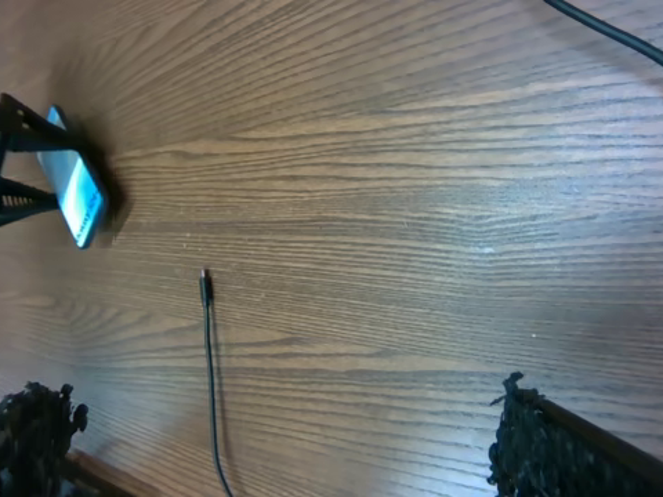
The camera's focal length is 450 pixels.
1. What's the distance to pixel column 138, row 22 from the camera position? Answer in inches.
~16.7 in
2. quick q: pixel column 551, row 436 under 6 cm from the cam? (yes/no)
No
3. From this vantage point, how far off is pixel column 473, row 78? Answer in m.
~0.276 m
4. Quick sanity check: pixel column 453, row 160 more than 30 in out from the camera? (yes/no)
No
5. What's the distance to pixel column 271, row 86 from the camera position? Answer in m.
~0.349 m
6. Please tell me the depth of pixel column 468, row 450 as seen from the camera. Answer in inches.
~11.4 in
